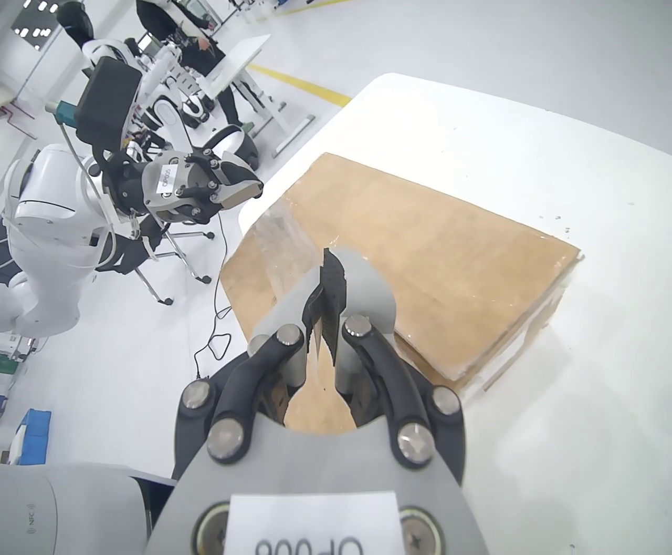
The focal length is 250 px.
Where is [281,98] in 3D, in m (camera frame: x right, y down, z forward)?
(-0.475, -1.861, 2.645)

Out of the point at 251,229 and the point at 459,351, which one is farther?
the point at 251,229

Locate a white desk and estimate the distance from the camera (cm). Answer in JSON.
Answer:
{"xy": [237, 59], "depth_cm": 171.5}

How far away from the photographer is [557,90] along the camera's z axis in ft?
3.300

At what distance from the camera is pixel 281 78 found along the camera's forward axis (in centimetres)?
292.3

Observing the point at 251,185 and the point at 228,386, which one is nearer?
the point at 228,386

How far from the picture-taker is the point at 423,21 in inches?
71.20

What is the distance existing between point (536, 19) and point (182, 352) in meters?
2.958

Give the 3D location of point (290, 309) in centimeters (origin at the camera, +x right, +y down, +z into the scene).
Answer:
(-1.4, 1.5, 10.0)

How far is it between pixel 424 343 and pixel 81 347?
381.0 centimetres

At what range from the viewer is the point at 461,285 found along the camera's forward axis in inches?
6.77

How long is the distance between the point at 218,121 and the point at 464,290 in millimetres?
4056

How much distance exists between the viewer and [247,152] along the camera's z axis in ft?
6.691

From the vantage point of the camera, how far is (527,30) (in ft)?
4.019

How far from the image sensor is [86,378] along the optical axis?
90.12 inches

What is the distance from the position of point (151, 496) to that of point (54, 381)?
11.829ft

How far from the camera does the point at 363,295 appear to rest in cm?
9.8

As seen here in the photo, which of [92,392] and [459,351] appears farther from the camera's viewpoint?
[92,392]
